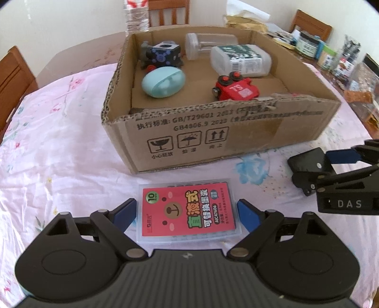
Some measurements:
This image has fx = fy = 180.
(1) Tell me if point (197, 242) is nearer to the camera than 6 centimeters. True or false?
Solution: False
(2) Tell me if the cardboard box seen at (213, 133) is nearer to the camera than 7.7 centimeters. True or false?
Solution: False
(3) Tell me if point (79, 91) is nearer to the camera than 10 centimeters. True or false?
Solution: False
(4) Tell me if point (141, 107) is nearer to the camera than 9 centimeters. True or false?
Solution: False
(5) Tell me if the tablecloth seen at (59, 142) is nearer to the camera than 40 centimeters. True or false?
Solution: True
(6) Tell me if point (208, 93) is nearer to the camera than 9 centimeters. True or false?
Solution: False
